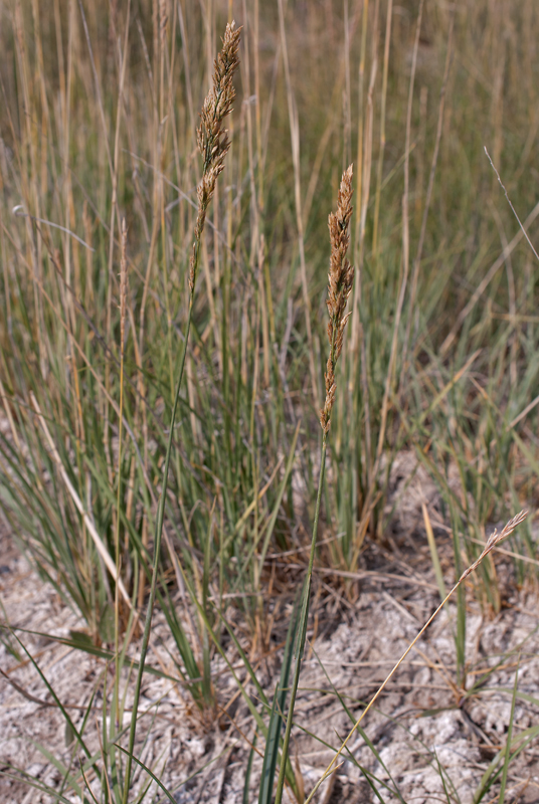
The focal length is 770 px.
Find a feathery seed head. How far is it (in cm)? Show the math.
Position in the image: (215, 134)
Opposite edges: (191, 294), (233, 21)
Size in the image = √((233 − 191)² + (294 − 21)²) = 276 px
Physical size ≈ 12.5 cm
Depth = focal length × physical size ÷ size in the image = 770 × 12.5 ÷ 276 = 34.9 cm
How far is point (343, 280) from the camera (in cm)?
34.6
